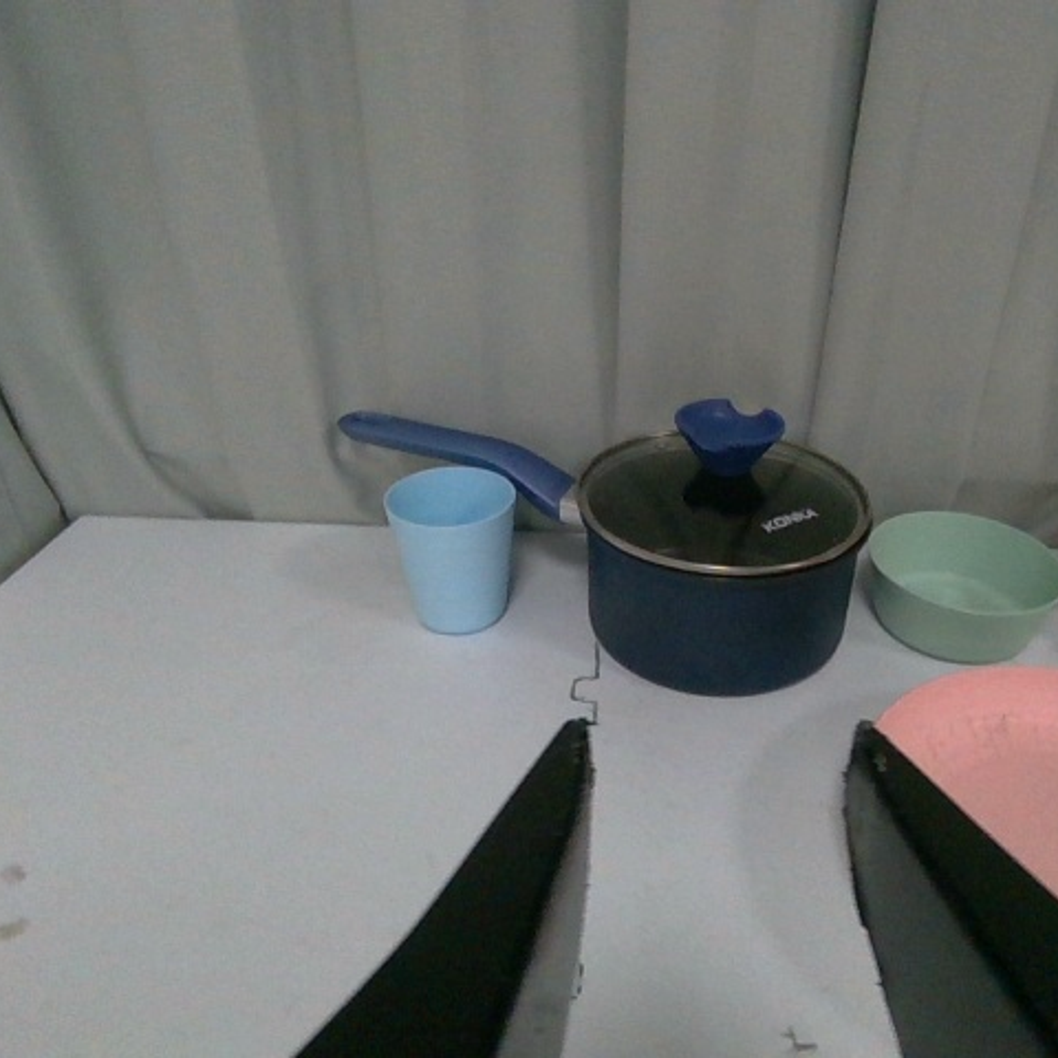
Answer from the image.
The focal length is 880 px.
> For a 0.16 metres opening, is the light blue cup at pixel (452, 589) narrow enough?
Yes.
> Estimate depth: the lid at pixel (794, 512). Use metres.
~0.483 metres.
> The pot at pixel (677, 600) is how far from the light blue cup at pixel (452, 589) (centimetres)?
~14.1 centimetres.
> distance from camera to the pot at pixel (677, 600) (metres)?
~0.464 metres.
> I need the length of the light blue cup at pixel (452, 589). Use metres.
~0.103 metres.
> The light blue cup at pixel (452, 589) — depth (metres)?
~0.521 metres.
